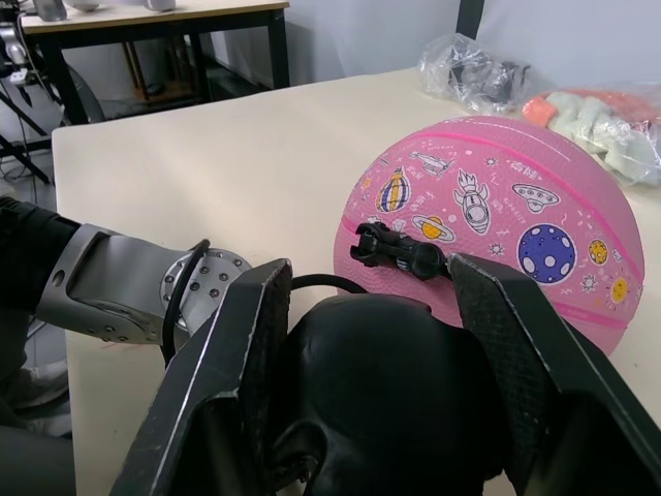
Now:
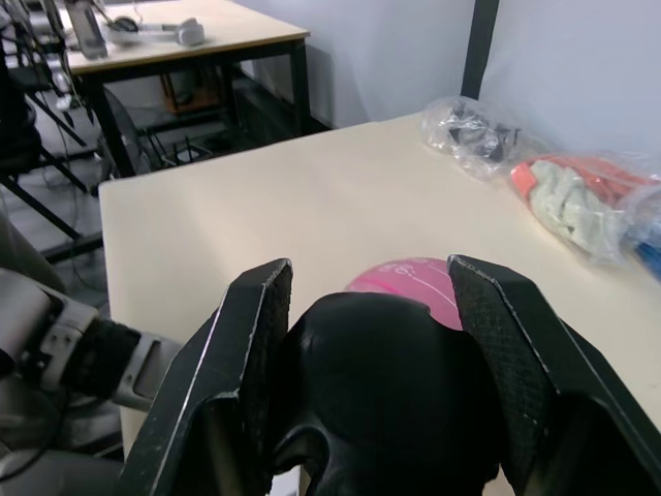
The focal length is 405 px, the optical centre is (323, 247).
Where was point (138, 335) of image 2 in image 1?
[76, 224]
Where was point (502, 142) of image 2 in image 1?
[511, 77]
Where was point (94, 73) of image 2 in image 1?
[51, 35]
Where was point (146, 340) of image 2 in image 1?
[87, 231]
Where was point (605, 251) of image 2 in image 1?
[643, 174]
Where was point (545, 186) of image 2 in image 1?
[567, 115]
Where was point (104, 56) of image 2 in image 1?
[64, 19]
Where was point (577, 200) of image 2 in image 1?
[607, 123]
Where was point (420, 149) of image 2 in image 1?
[418, 95]
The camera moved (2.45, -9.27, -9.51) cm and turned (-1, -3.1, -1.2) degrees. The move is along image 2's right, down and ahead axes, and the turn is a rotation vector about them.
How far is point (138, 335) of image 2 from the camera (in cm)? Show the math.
In image 1: (76, 224)
Lens distortion: small
With the camera's turn undone = (76, 224) rotated by (1, 3.1, 1.2) degrees = (105, 213)
Parallax in y = 213 − 335 = -122 px
Pixels from centre = 213 − 247 = -34 px
Depth = (focal length × move down − pixels from centre × move ahead) ÷ parallax = (405 × (-9.27) − (-34) × (-9.51)) ÷ (-122) = (-3754.35 − 323.34) ÷ (-122) = -4077.69 ÷ (-122) = 33.4 cm
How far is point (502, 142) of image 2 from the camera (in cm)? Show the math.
In image 1: (511, 77)
Lens distortion: small
With the camera's turn undone = (511, 77) rotated by (1, 3.1, 1.2) degrees = (544, 68)
Parallax in y = 68 − 142 = -74 px
Pixels from centre = 68 − 247 = -179 px
Depth = (focal length × move down − pixels from centre × move ahead) ÷ parallax = (405 × (-9.27) − (-179) × (-9.51)) ÷ (-74) = (-3754.35 − 1702.29) ÷ (-74) = -5456.64 ÷ (-74) = 73.7 cm
